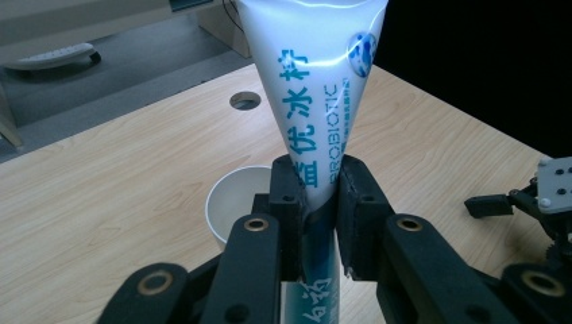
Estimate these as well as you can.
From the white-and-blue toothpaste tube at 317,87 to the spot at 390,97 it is 442 mm.
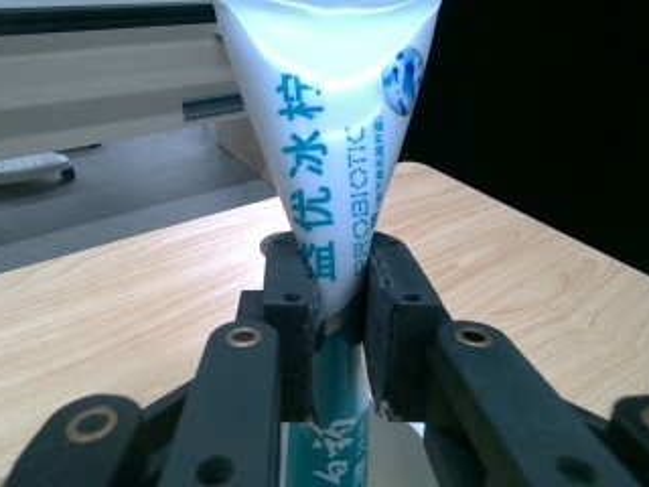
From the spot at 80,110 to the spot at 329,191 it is 1327 mm.
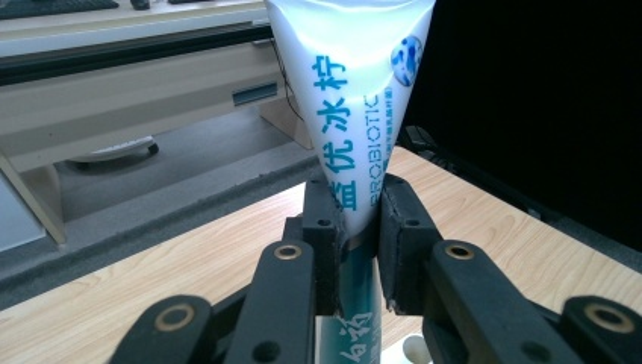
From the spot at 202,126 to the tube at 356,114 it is 2151 mm.
